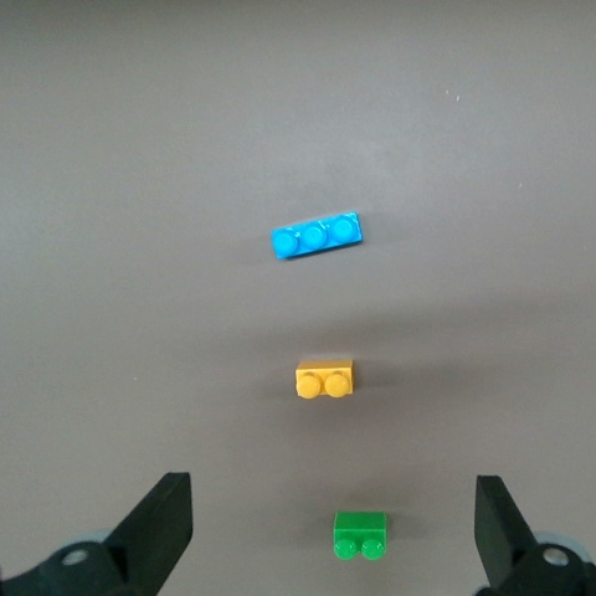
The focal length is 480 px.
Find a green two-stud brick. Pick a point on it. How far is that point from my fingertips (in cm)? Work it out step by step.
Where the fingertips would meet: pixel (336, 485), depth ≈ 16.4 cm
Green two-stud brick: pixel (361, 535), depth ≈ 57.2 cm
Forward = object depth - fingertip depth = 57.2 - 16.4 = 40.8 cm
Right of the fingertips ≈ 0.5 cm
Down from the fingertips ≈ 21.5 cm
Straight-line distance = √(forward² + right² + down²) = √(40.8² + 0.5² + 21.5²) = 46.1 cm
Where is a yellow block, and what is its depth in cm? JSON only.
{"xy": [323, 376], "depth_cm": 54.2}
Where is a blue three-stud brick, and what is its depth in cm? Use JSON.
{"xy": [316, 235], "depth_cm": 50.7}
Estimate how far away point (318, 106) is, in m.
0.530
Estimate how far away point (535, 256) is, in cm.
55.4
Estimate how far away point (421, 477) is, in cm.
59.9
